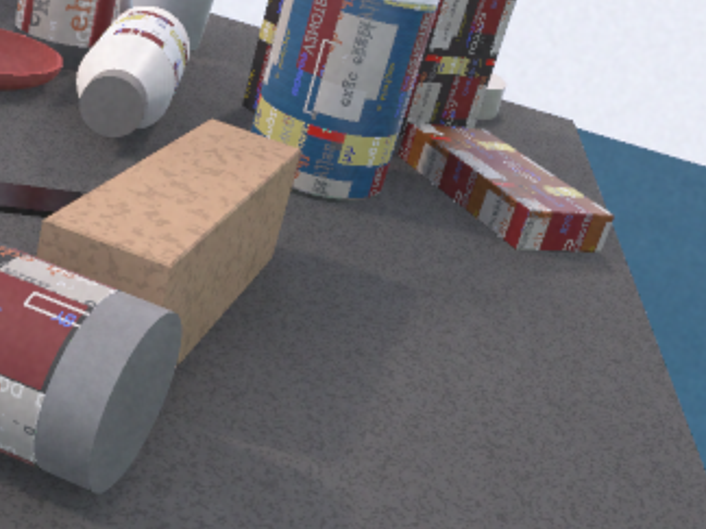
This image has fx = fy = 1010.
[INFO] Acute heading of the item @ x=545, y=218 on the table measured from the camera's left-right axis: 61 degrees
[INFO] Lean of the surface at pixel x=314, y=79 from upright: 0 degrees
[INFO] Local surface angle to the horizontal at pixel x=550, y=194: 0 degrees
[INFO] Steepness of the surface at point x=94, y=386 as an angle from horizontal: 56 degrees
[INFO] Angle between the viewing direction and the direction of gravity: 66 degrees
